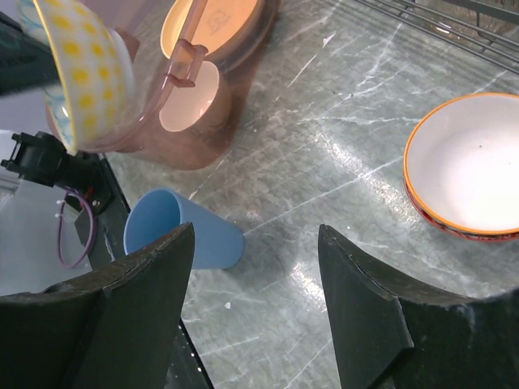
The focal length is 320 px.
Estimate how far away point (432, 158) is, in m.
0.272
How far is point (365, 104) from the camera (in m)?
0.388
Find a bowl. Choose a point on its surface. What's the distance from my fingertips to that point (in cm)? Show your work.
Where the fingertips would meet: at (254, 232), depth ≈ 14.9 cm
Bowl: at (462, 149), depth ≈ 28.1 cm
Ahead = object depth - fingertip depth = 28.1 - 14.9 = 13.2 cm
Right of the fingertips ≈ 18.0 cm
Down from the fingertips ≈ -5.7 cm
Straight-line distance = sqrt(ahead^2 + right^2 + down^2) = sqrt(13.2^2 + 18.0^2 + (-5.7)^2) = 23.0 cm
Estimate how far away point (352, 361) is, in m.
0.088
